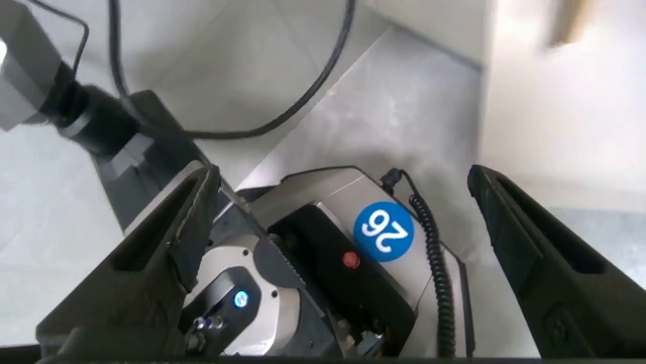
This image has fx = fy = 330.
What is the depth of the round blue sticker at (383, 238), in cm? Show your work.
True span ≈ 9.4 cm
Edge pixels: (383, 201), (383, 261)
Apparent span = 261 - 201 = 60 px
Depth = focal length · true span / apparent span = 330 · 9.4 / 60 = 51.7 cm
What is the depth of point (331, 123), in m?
0.94
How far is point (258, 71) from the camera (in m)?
0.77
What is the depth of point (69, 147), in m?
0.60
